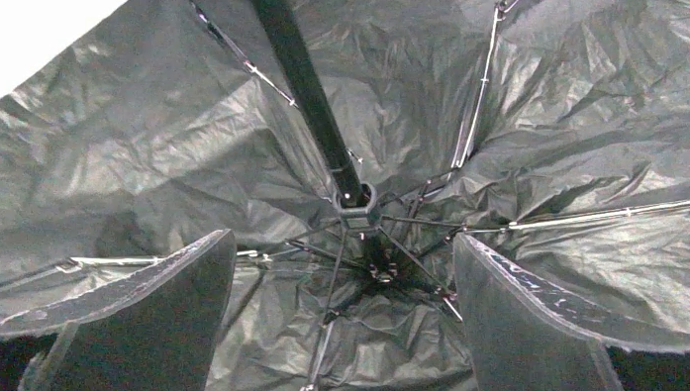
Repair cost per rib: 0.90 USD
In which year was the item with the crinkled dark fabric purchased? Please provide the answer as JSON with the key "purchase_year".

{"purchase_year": "cannot be determined from the photo"}

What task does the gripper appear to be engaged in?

Apparently handling or folding an umbrella

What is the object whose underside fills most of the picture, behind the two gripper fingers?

An open black umbrella

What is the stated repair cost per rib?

0.90 USD

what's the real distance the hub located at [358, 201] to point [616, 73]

268mm

